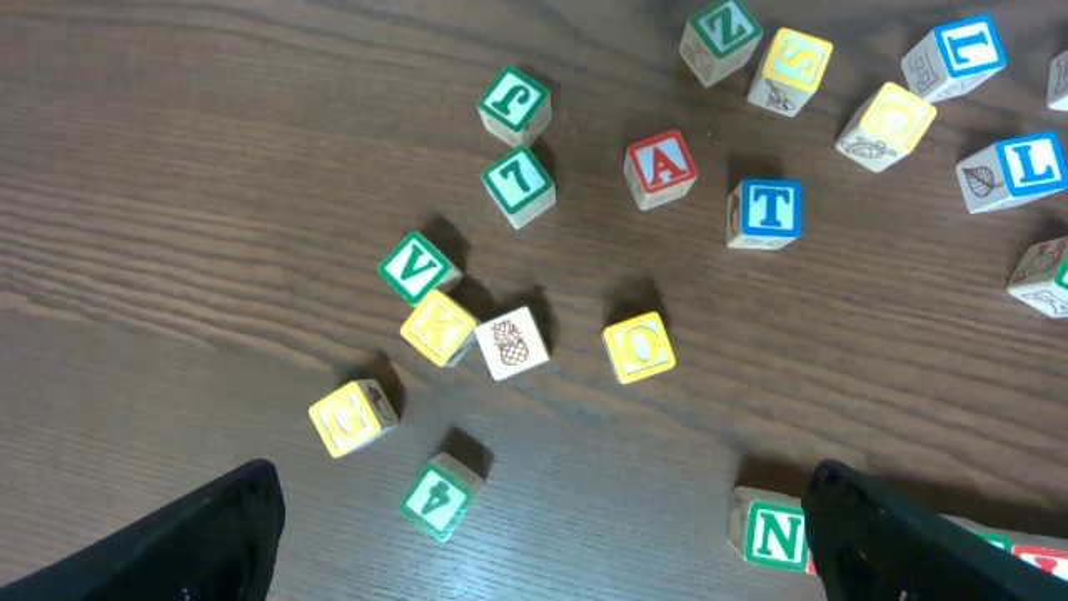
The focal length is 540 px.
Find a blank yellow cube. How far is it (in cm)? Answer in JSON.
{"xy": [354, 416], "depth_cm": 28.1}
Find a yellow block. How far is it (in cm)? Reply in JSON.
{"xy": [798, 52], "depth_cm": 28.7}
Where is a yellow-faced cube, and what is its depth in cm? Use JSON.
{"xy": [636, 339], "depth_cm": 27.5}
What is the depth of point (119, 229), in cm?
33.8
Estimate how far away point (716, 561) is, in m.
0.288
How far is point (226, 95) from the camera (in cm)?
34.4
